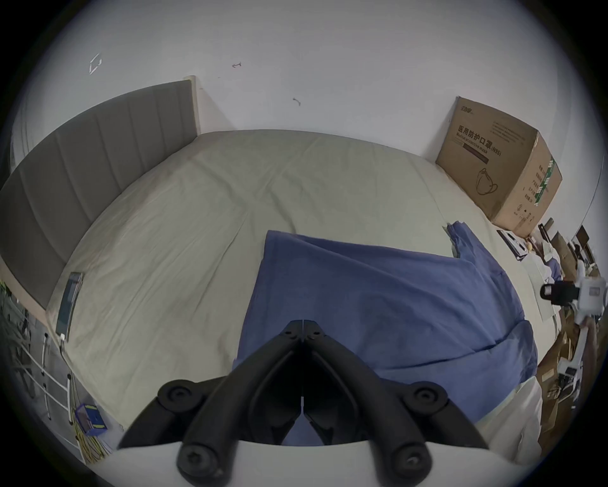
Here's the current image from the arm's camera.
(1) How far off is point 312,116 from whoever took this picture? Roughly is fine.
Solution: roughly 82cm
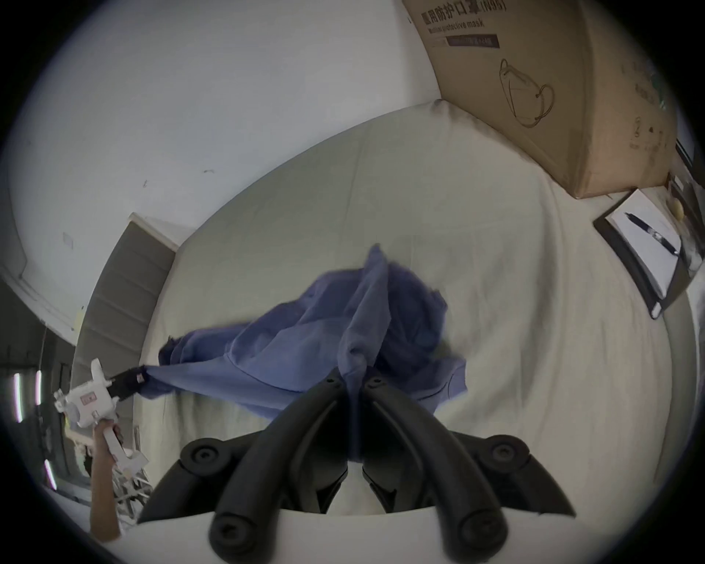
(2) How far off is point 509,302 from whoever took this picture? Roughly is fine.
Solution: roughly 17cm
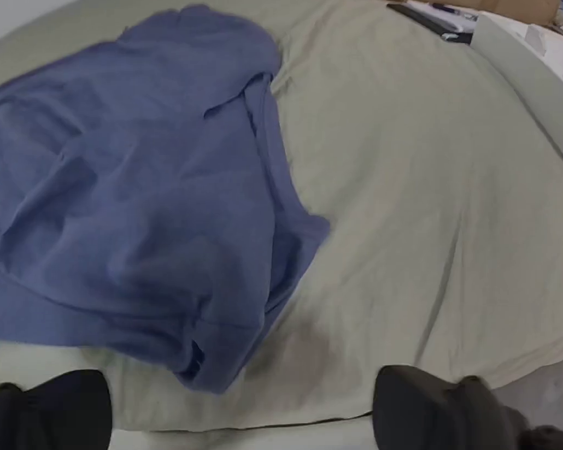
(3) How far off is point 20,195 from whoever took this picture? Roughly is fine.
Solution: roughly 21cm
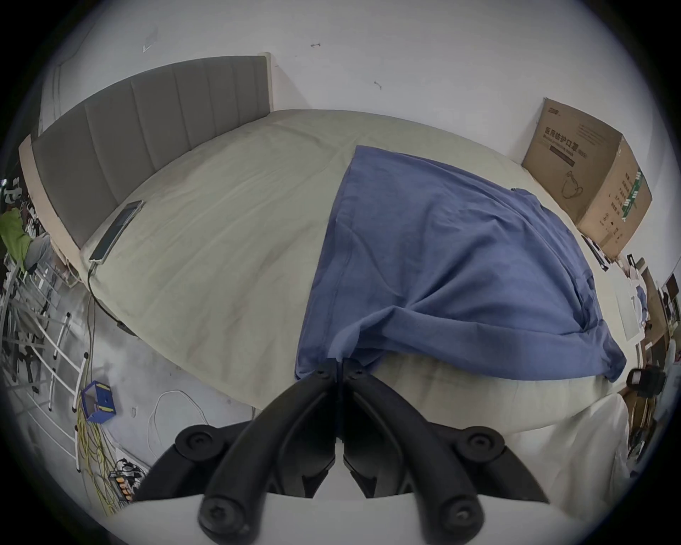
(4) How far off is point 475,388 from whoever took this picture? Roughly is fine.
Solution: roughly 13cm
